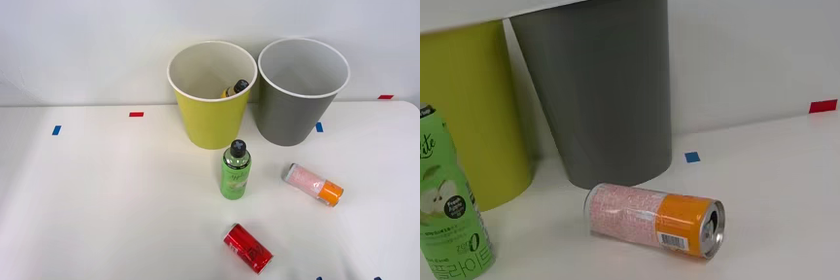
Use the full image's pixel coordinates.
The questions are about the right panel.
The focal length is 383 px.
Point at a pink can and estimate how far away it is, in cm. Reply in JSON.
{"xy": [654, 220], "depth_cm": 34.8}
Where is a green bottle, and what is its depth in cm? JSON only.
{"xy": [437, 191], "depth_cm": 33.5}
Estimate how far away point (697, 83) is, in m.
0.607
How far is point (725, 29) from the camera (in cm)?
56.8
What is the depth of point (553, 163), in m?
0.633
